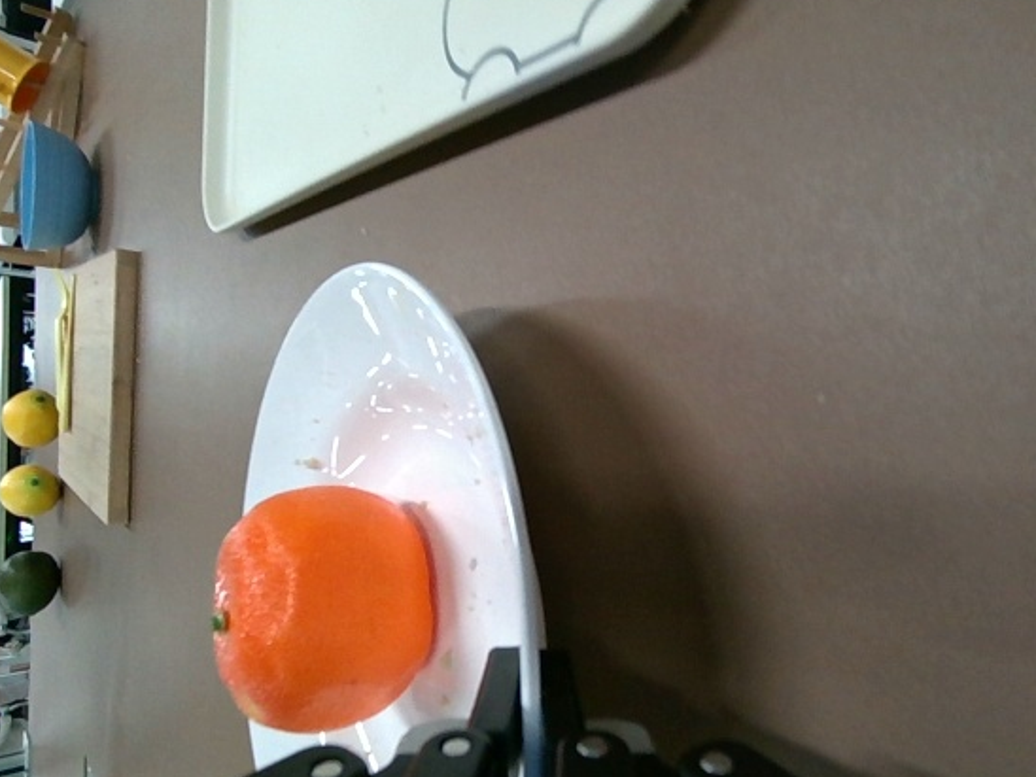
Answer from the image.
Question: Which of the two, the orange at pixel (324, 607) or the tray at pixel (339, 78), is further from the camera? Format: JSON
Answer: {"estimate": "tray"}

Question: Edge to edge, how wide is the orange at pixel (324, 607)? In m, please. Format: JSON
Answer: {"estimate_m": 0.064}

